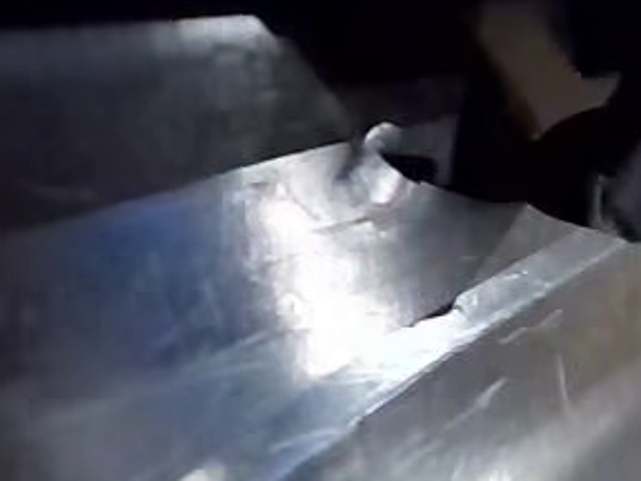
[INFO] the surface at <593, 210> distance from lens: 0.080 meters
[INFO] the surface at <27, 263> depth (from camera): 0.066 meters
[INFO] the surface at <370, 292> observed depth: 0.084 meters
